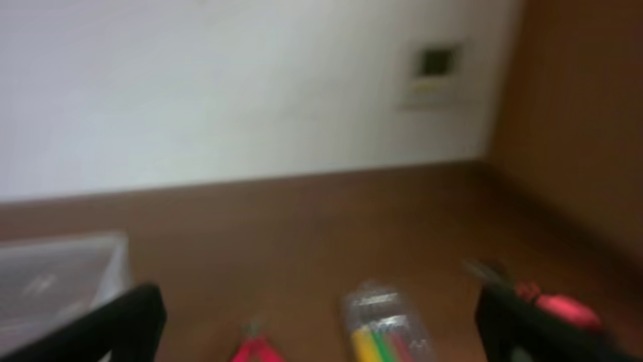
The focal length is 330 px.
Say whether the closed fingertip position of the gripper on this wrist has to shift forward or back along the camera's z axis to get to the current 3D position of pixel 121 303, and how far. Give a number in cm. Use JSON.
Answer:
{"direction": "back", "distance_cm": 1.8}

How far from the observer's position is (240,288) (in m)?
0.408

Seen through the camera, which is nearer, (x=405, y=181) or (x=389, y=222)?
(x=389, y=222)

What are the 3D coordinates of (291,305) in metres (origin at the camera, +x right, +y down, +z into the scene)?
(-0.032, 0.149, 0.386)

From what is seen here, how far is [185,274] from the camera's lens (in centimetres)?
42.8

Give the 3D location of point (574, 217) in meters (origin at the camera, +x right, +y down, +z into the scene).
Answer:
(0.435, 0.065, 0.549)

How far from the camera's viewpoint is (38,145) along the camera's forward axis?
0.560 meters

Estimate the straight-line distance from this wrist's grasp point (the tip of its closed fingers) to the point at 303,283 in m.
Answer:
0.337

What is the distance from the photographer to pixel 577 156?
54.2cm

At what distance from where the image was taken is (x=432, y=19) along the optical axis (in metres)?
0.583

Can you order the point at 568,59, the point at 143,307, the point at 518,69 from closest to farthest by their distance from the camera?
the point at 143,307 < the point at 568,59 < the point at 518,69

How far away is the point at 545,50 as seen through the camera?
0.571m

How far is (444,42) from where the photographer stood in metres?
0.608

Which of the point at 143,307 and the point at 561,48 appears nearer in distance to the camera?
the point at 143,307

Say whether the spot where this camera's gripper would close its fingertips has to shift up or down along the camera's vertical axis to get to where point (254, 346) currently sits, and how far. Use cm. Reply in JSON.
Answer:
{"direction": "down", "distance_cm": 13.8}

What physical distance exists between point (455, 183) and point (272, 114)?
0.384 m

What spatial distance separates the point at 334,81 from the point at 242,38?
0.576 feet

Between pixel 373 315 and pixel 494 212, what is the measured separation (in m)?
0.320

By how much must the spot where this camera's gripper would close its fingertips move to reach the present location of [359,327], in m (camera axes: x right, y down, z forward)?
(0.045, 0.128, 0.265)

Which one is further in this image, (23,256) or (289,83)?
(289,83)

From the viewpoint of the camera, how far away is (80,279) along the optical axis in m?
0.347

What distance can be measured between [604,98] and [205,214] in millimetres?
657

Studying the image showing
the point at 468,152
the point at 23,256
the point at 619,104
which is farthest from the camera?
the point at 468,152

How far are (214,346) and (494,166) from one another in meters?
0.660

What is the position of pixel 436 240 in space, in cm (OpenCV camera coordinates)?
(17.9, 9.2, 49.3)

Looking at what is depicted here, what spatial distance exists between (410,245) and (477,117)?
385 mm

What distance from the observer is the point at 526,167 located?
63.9cm
